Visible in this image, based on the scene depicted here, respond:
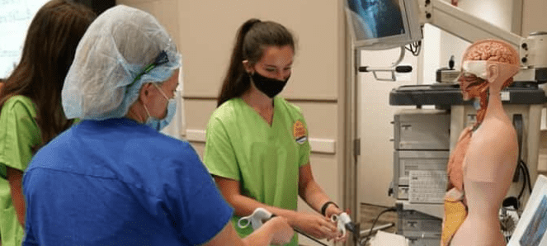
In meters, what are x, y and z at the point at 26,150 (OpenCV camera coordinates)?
(-0.60, 0.07, 1.23)

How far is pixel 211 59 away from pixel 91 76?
2.44m

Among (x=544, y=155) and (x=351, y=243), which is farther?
(x=351, y=243)

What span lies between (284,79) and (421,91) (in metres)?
0.54

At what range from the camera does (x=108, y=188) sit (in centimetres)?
82

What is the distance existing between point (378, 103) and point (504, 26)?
1.45 m

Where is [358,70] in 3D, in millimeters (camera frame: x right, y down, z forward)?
(492, -301, 2841)

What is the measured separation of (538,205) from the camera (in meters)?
0.95

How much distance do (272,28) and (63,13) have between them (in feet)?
1.85

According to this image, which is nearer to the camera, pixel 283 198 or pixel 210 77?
pixel 283 198

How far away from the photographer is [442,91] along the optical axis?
172cm

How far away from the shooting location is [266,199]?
4.98 feet

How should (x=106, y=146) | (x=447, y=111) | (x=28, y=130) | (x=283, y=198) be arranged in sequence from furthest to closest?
(x=447, y=111), (x=283, y=198), (x=28, y=130), (x=106, y=146)

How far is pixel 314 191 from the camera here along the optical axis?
1645mm

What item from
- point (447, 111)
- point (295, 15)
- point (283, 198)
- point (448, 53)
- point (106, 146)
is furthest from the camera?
point (448, 53)

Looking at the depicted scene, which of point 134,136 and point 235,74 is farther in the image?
point 235,74

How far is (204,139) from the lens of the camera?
11.2 feet

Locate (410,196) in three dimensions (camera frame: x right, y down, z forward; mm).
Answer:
(530, 285, 1874)

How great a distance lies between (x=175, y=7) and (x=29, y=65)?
2605 millimetres

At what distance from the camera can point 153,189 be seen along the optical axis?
81 centimetres

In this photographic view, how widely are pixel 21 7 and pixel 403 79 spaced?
364 centimetres

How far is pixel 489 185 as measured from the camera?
1192mm

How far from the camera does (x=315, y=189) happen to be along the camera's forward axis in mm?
1653
